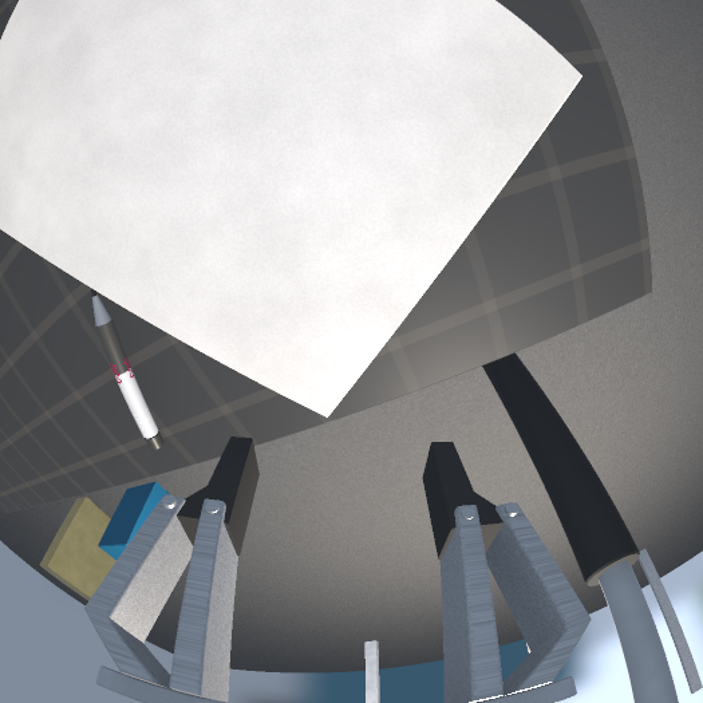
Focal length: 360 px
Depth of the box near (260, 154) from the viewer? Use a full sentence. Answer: In camera coordinates, the box near (260, 154) has a depth of 90 mm.
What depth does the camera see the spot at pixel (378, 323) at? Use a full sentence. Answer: In this image, the depth of the spot at pixel (378, 323) is roughly 116 mm.
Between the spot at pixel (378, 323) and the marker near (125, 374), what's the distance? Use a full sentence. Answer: The distance from the spot at pixel (378, 323) to the marker near (125, 374) is 169 mm.
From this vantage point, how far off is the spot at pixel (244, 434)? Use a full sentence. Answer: The distance between the camera and the spot at pixel (244, 434) comes out to 226 mm.
